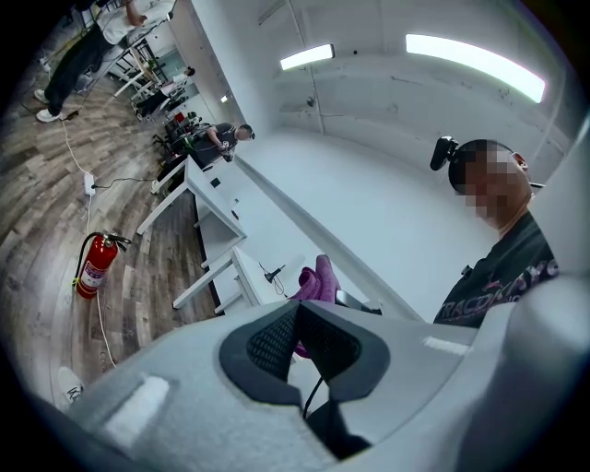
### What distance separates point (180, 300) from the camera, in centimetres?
85.2 centimetres.

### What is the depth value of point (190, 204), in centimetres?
242.3 centimetres.

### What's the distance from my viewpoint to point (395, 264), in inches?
41.2 inches.

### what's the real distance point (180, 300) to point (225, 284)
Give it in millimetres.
632 millimetres.

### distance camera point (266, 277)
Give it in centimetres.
112.2 centimetres.

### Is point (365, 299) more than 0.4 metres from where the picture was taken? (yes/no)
Yes.

